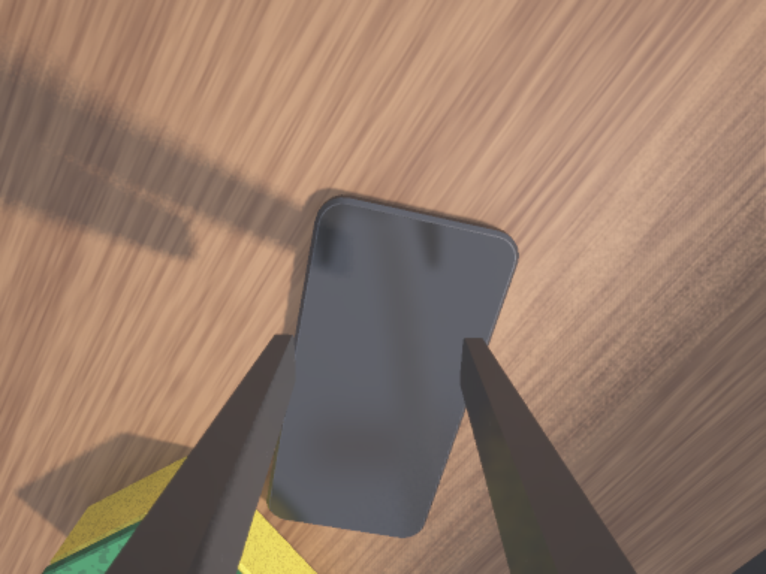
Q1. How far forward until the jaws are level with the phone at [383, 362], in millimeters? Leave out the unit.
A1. 47

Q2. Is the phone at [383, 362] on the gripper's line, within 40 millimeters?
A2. yep

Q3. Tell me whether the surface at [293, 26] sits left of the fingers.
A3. yep

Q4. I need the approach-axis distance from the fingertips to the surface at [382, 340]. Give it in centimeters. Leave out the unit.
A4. 4.7

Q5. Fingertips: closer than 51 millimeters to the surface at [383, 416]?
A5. nope

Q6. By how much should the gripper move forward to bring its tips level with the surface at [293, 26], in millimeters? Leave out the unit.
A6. 50

